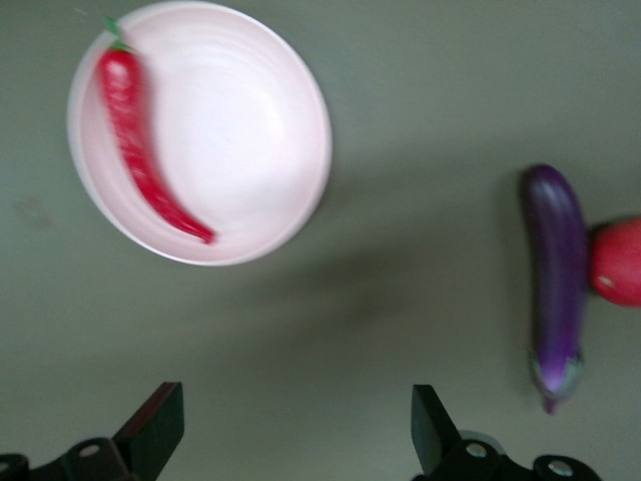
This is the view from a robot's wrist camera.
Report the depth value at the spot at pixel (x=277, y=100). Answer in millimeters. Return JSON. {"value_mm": 310}
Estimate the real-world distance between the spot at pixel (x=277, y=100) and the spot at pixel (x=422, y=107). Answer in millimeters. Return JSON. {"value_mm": 119}
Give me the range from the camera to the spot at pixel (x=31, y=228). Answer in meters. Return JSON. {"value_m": 0.340}
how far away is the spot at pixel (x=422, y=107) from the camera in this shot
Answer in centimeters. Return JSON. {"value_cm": 32.0}
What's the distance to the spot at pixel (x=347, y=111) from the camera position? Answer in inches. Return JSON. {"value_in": 12.6}
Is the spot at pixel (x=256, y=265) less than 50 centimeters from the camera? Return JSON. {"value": true}
